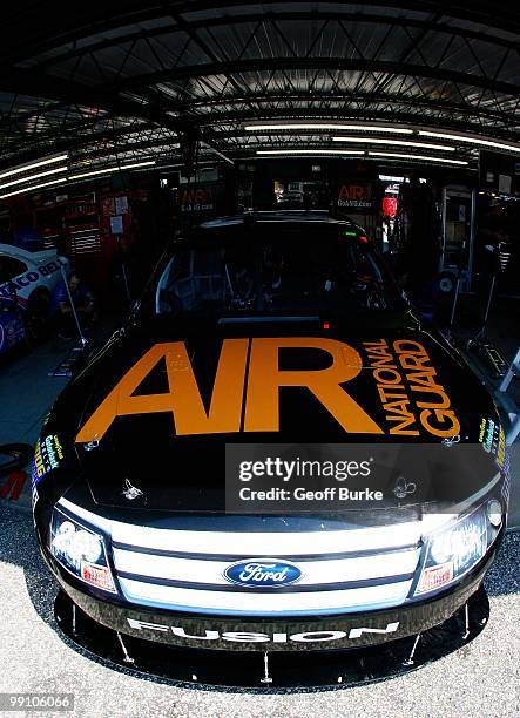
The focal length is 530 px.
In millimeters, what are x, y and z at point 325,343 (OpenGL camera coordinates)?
(303, 73, -2465)

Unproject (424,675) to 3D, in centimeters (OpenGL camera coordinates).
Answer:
(58, -112, -189)

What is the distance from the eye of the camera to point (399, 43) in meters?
8.45

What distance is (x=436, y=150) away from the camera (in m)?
17.2

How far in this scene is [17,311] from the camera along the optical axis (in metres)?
6.46

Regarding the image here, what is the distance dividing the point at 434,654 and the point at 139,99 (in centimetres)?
1276

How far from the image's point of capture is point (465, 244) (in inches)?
443

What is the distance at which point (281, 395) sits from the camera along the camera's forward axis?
2.03 meters

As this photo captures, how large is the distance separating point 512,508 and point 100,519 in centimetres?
235

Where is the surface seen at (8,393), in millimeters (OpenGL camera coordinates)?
(-2460, -339, -5230)

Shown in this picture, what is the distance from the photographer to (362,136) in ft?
48.1

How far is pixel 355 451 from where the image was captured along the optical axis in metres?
1.74

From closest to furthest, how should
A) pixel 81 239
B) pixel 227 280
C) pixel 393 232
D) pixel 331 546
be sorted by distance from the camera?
pixel 331 546 → pixel 227 280 → pixel 81 239 → pixel 393 232

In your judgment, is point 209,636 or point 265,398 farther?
point 265,398

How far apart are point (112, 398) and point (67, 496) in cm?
51

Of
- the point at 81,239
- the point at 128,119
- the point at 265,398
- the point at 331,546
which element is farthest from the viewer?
the point at 128,119

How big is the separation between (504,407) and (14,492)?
3.56 metres

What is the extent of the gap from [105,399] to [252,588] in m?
1.00

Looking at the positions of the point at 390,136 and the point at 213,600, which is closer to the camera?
the point at 213,600

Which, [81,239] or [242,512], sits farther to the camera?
[81,239]

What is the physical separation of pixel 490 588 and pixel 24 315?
608cm

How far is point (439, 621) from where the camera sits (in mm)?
1631

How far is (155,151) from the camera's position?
20.9m
